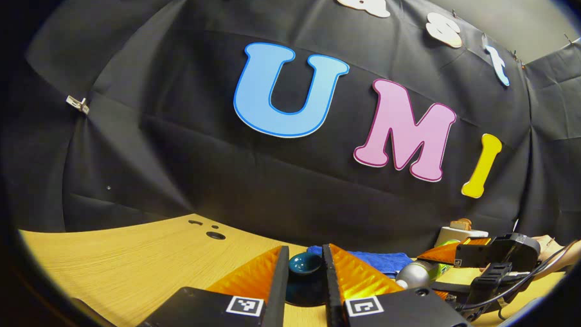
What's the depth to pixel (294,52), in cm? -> Looks like 60.4 cm.
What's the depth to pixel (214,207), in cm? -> Looks like 65.5 cm.
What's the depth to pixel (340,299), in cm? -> Looks like 7.1 cm.
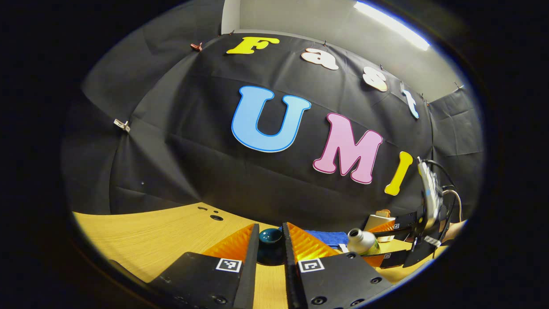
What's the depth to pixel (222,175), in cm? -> Looks like 61.6 cm.
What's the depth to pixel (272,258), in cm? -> Looks like 9.2 cm.
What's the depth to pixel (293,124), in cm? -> Looks like 63.8 cm.
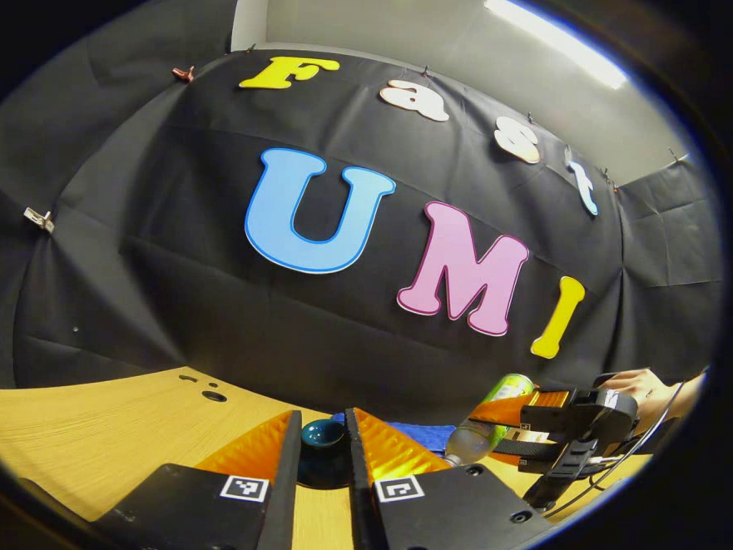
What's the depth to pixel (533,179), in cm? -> Looks like 85.4 cm.
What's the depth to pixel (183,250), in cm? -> Looks like 52.6 cm.
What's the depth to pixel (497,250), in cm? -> Looks like 73.9 cm.
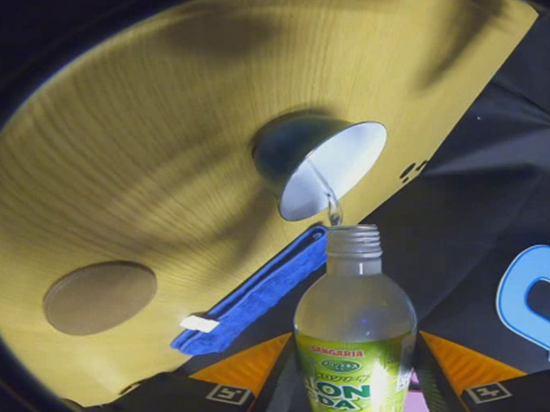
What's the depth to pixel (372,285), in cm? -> Looks like 10.4 cm.
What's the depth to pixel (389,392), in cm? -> Looks like 8.0 cm.
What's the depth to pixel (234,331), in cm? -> Looks like 38.3 cm.
